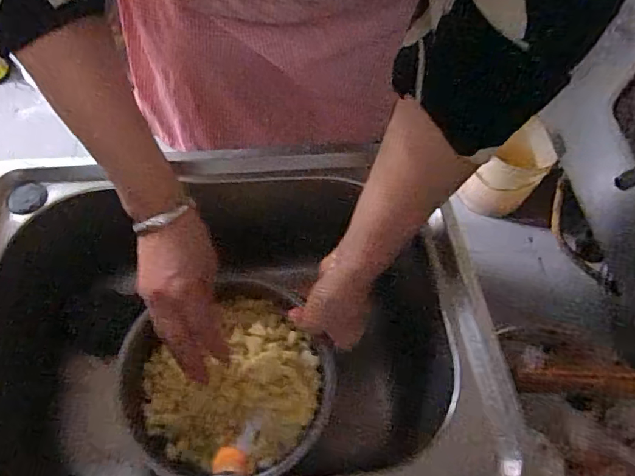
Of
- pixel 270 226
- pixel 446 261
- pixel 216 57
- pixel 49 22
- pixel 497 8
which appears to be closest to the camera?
pixel 497 8

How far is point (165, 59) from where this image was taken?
552mm

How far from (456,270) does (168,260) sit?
26.1 cm

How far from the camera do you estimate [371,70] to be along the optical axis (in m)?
0.57

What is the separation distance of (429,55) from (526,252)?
3.673 ft

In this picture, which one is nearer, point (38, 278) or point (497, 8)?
point (497, 8)

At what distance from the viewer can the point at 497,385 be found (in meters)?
0.40

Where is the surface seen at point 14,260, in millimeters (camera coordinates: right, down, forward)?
(-291, 22, 439)

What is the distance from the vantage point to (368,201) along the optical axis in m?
0.44

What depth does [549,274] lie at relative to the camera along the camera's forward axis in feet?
4.13

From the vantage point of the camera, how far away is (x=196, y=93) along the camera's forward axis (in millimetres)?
582

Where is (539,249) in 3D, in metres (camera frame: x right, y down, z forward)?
(0.561, 0.028, 1.305)

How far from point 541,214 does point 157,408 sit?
1.15m

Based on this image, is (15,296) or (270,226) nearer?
(15,296)

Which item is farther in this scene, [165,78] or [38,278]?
[165,78]

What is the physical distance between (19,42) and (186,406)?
0.37 meters

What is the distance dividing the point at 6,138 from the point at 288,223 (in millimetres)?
1444

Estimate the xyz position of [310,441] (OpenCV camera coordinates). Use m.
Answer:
(-0.009, 0.195, 0.473)

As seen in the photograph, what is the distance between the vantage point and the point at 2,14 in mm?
324

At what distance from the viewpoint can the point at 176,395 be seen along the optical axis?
50.8 cm

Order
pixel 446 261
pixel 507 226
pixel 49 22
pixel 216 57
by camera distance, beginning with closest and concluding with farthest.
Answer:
pixel 49 22 < pixel 446 261 < pixel 216 57 < pixel 507 226

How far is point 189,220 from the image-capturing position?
0.44 m

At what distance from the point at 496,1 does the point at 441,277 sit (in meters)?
0.25
